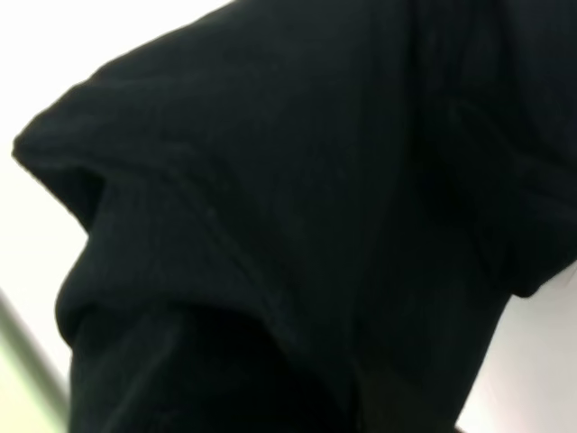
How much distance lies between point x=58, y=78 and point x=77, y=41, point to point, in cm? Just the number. 2.0
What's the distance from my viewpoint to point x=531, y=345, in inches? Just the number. 12.4
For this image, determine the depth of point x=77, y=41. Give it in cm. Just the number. 26.3
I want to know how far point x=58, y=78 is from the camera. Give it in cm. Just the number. 26.5
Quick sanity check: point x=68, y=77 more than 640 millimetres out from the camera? Nope.
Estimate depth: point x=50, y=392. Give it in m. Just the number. 0.282
